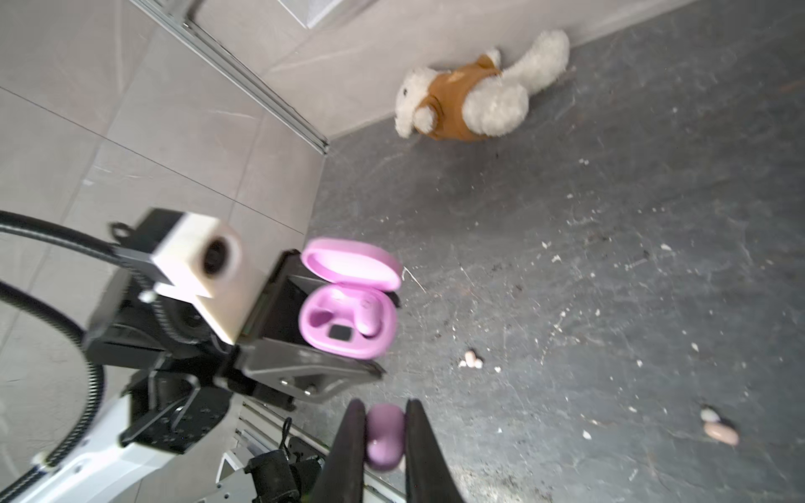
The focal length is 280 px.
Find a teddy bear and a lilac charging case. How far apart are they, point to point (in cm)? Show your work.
Teddy bear: at (468, 103), depth ~ 44.8 cm
Lilac charging case: at (350, 304), depth ~ 17.0 cm
Gap in the image plane ~ 29.4 cm
Depth gap = 44.8 - 17.0 = 27.8 cm
Straight-line distance = sqrt(gap in the image plane**2 + depth gap**2) = sqrt(29.4**2 + 27.8**2) = 40.5 cm
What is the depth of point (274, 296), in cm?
19.6
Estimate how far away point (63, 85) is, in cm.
49.4
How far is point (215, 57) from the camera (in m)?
0.673
